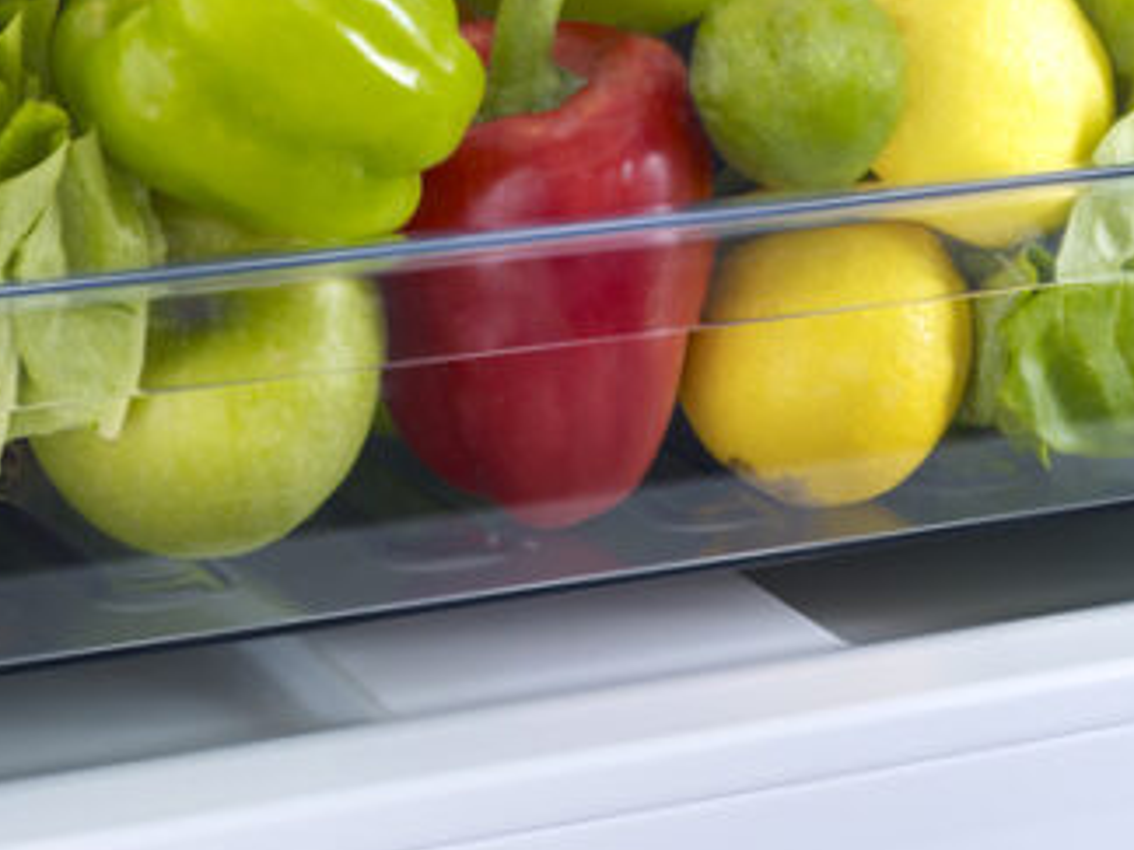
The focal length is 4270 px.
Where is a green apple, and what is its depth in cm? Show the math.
Position in the image: (232, 421)
Edge pixels: (92, 522), (379, 316)
Size in pixels = √((379 - 92)² + (522 - 316)²) = 353 px
Real size ≈ 8.7 cm
Distance from the camera = focal length · real size / size in pixels = 4270 · 8.7 / 353 = 105.2 cm
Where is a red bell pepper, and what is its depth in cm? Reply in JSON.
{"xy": [558, 323], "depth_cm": 107.8}
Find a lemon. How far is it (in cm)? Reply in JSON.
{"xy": [985, 71], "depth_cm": 110.6}
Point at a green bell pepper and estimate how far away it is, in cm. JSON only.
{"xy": [271, 57], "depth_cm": 103.2}
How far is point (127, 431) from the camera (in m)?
1.046
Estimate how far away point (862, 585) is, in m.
1.171
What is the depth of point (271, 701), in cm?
109.1
